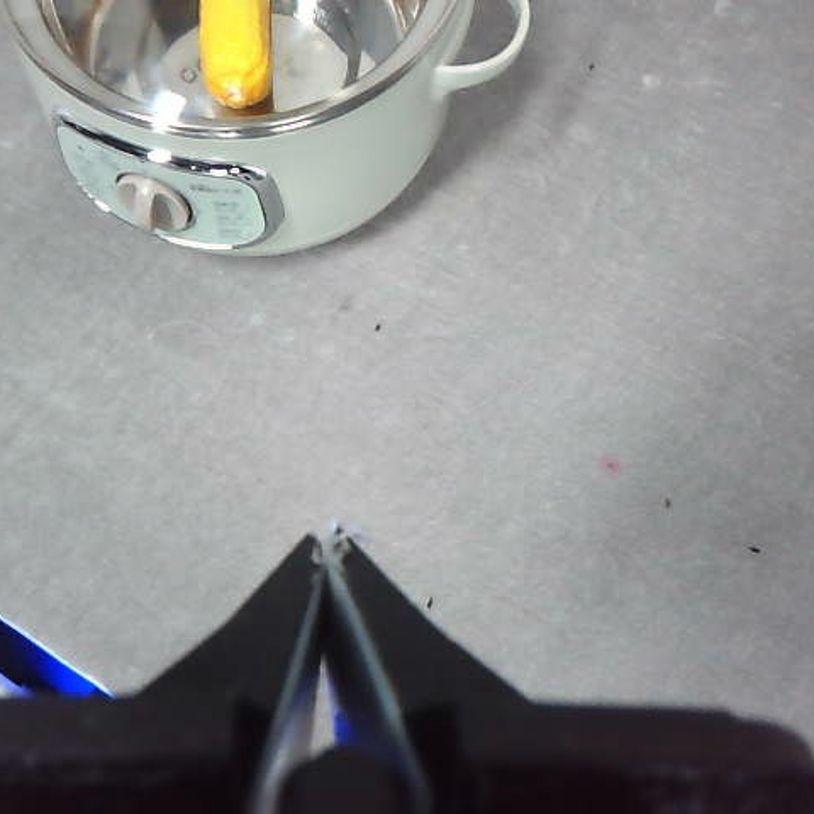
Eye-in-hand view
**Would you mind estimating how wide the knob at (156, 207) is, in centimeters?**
Maybe 3.8 cm.

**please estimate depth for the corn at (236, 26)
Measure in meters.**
About 0.419 m.

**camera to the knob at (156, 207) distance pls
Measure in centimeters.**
Somewhere near 38.7 cm.

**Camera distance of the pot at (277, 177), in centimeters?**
Its depth is about 36.9 cm.

